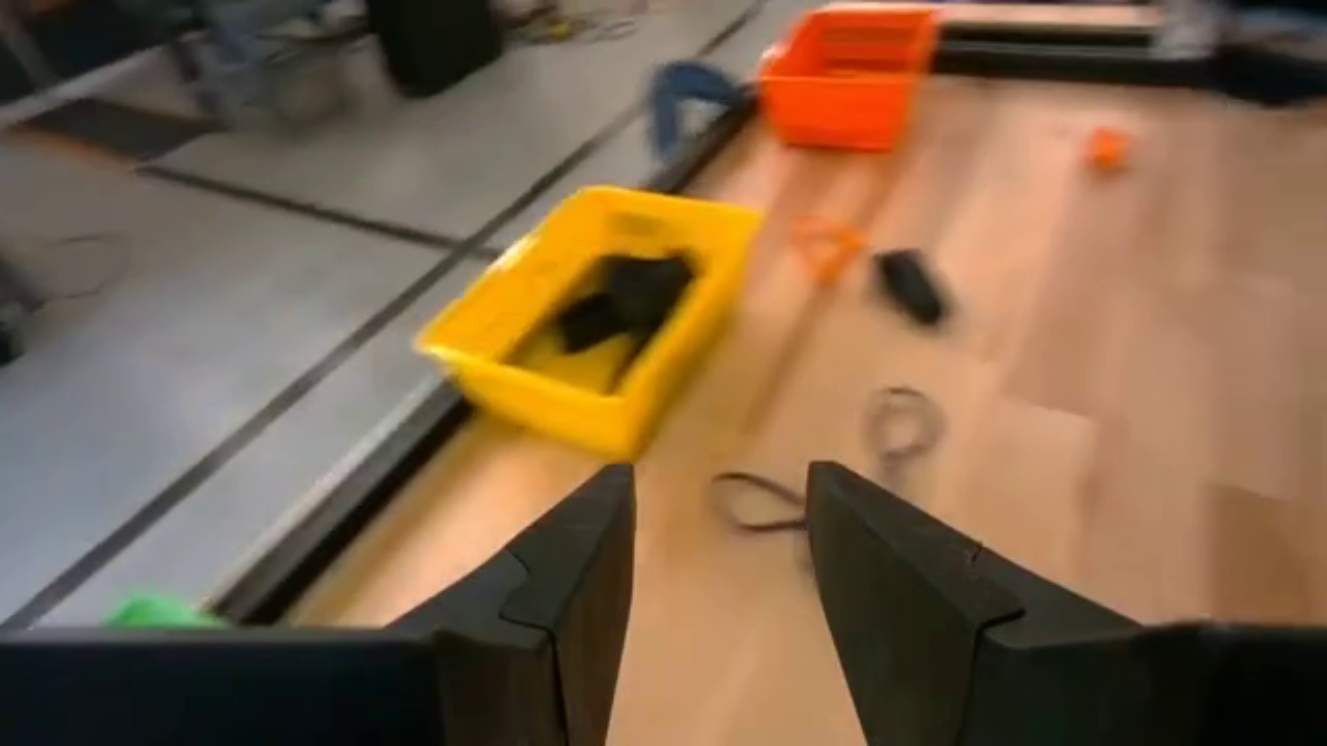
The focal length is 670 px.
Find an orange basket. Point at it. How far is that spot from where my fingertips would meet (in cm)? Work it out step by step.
Where the fingertips would meet: at (730, 496), depth ≈ 11.0 cm
Orange basket: at (813, 112), depth ≈ 49.0 cm
Forward = object depth − fingertip depth = 49.0 − 11.0 = 38.0 cm
Right of the fingertips ≈ 9.7 cm
Down from the fingertips ≈ -21.4 cm
Distance = √(forward² + right² + down²) = √(38.0² + 9.7² + (-21.4)²) = 44.7 cm
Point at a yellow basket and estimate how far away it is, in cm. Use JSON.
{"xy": [542, 386], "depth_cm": 28.0}
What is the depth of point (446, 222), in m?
2.282
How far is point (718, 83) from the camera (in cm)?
54.4
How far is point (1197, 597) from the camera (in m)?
0.237
